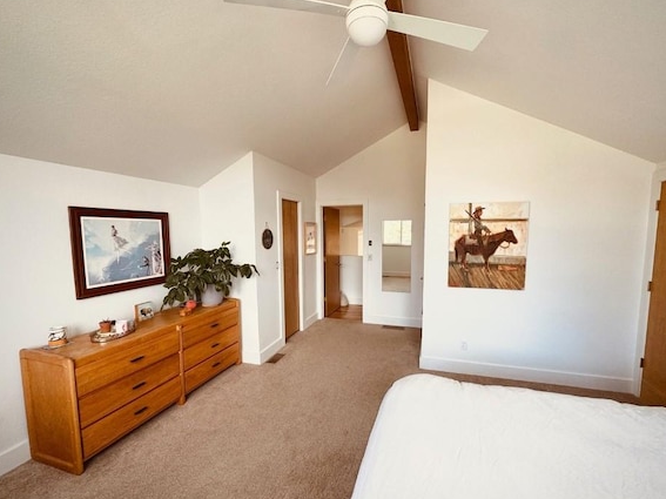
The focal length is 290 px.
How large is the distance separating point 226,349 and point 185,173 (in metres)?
1.90

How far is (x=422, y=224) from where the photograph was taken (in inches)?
181

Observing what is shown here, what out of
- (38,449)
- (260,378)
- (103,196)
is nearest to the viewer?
(38,449)

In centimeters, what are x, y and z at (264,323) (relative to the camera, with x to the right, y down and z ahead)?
(-81, 91, 353)

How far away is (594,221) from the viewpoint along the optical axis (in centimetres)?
260

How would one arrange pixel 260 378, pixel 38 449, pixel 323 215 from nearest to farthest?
pixel 38 449
pixel 260 378
pixel 323 215

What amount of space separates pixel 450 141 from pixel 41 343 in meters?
3.83

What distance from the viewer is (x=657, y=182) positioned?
94.0 inches

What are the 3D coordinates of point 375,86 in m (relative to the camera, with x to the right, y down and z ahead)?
(0.46, -1.71, 3.10)

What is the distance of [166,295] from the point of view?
10.1ft

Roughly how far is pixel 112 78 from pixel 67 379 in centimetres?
183

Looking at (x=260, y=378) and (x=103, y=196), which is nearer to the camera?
(x=103, y=196)

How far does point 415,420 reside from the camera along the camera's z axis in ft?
4.26

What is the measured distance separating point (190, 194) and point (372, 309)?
3.18 metres

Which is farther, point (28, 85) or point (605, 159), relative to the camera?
point (605, 159)

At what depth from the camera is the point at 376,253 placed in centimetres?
484

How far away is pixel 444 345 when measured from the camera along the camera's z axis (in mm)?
3097

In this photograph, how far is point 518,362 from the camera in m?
2.84

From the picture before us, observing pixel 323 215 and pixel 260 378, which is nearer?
pixel 260 378

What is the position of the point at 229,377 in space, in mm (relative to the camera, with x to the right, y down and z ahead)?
(-1080, 1367, 3096)

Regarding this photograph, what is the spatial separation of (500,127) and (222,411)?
371 centimetres

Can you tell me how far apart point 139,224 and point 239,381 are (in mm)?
1799

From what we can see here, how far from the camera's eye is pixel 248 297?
11.2 feet
